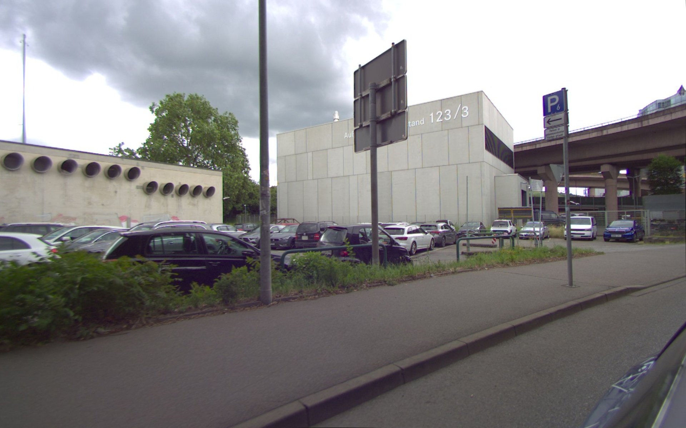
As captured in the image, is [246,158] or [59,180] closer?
[59,180]

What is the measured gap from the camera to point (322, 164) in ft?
183

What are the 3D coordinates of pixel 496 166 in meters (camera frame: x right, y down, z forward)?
(20.82, -5.56, 46.65)

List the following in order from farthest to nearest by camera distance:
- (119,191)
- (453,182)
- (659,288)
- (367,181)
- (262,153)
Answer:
(367,181) → (453,182) → (119,191) → (659,288) → (262,153)

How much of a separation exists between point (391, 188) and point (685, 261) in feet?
128

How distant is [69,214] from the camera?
2571cm

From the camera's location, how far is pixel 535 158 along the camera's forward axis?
64.3 metres

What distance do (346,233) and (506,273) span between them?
377 cm

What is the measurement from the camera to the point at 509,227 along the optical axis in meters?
29.4

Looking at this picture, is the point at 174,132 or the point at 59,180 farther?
the point at 174,132

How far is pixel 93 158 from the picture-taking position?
27.1 metres

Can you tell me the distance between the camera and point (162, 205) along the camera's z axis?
31.7 metres

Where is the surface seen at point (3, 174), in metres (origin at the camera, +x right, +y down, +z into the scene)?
(-21.48, -2.20, 22.72)

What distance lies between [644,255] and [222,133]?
45.6 meters

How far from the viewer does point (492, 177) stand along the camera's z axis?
145ft

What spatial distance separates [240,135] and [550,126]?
154 ft

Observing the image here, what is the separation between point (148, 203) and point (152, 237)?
1079 inches

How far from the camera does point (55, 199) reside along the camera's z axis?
25.0 m

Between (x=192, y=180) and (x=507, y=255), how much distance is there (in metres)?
31.0

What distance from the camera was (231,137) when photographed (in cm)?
4782

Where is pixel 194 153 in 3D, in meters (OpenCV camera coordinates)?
(-19.31, -7.27, 47.71)

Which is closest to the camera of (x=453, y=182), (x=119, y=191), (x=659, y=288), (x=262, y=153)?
(x=262, y=153)

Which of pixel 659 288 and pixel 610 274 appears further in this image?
pixel 610 274
